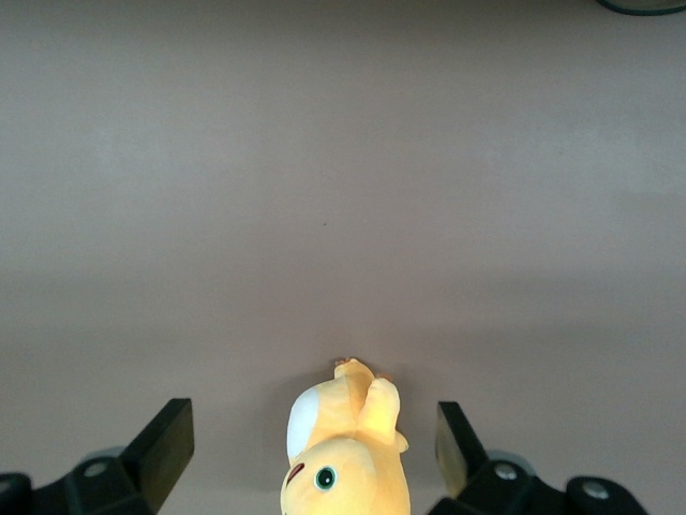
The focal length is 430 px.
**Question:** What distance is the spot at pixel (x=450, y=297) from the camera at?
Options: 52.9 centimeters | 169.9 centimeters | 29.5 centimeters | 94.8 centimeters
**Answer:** 52.9 centimeters

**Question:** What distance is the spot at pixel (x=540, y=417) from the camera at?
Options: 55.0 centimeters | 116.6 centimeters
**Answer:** 55.0 centimeters

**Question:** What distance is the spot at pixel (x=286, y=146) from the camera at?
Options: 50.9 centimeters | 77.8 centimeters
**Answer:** 50.9 centimeters

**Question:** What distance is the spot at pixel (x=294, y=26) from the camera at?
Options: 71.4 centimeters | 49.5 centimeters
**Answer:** 49.5 centimeters

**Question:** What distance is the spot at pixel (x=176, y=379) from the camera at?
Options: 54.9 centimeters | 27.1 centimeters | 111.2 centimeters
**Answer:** 54.9 centimeters

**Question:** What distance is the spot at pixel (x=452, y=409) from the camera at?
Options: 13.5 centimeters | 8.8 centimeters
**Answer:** 13.5 centimeters

